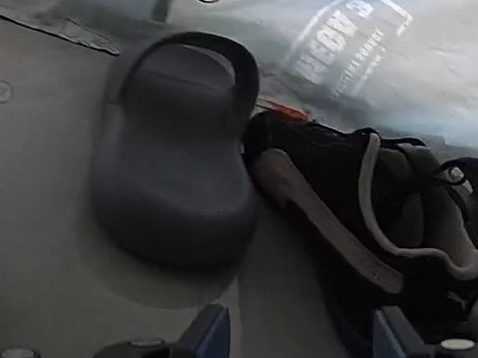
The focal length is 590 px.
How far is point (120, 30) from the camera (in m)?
0.53
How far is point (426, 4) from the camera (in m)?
0.57
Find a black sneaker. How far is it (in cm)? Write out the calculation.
Location: (371, 178)
Edges: (312, 252), (457, 172)
Span in pixels = √((457 − 312)² + (252 − 172)²) = 166 px
Real span ≈ 9.3 cm
Depth = focal length × real span / span in pixels = 590 × 9.3 / 166 = 33.1 cm
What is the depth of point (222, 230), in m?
0.31
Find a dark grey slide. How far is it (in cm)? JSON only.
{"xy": [173, 192], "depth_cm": 30.6}
